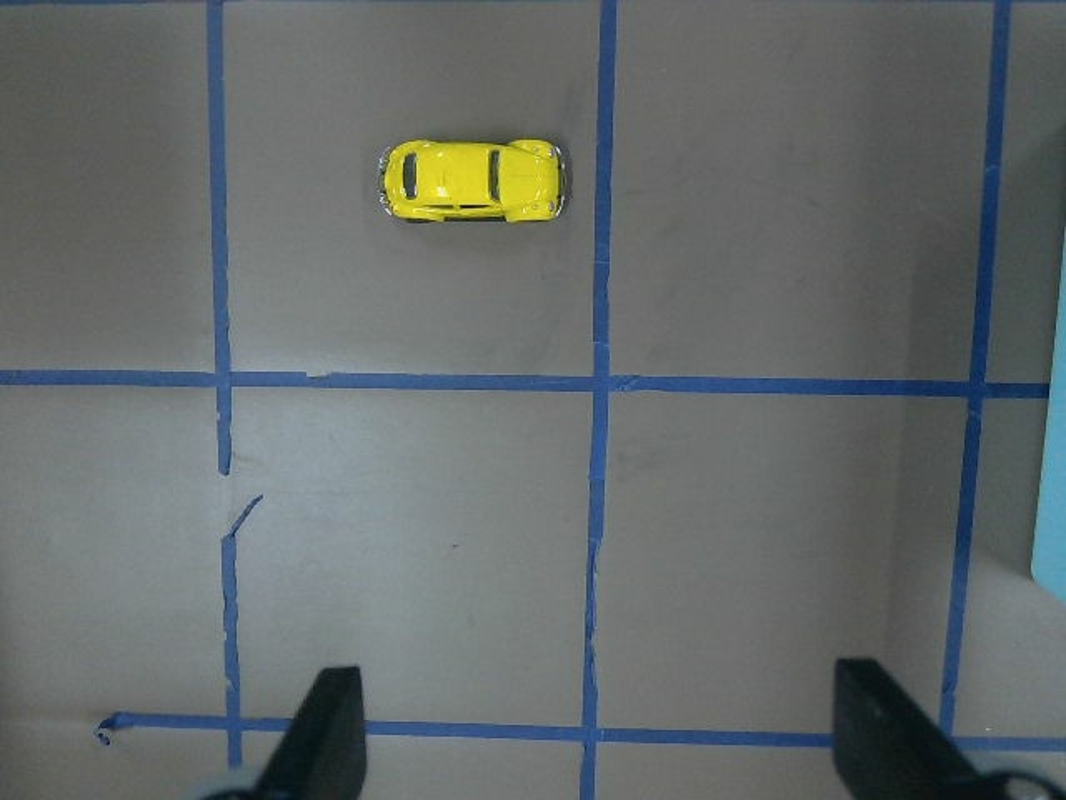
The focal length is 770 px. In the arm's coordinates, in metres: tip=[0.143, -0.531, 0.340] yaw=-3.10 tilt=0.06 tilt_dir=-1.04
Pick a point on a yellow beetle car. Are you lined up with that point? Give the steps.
Yellow beetle car: pixel (435, 182)
Going straight down, the gripper lands at: (573, 458)
Gap right in the picture ≈ -0.077 m
Gap up in the picture ≈ 0.170 m
Picture right, in the arm's axes = (cos(yaw), sin(yaw)) = (cos(-3.10), sin(-3.10)) = (-0.999, -0.042)
Picture up, in the arm's axes = (-sin(yaw), cos(yaw)) = (0.042, -0.999)
Move = gap right × picture right + gap up × picture up = -0.077 × (-0.999, -0.042) + 0.170 × (0.042, -0.999) = (0.084, -0.167) m
Goal = tip + move = (0.143, -0.531) + (0.084, -0.167) = (0.227, -0.698) m
Length of the move = √(0.084² + (-0.167)²) = 0.187 m
Lined up (within 0.02 m)? 0.187 ≥ 0.02, so no
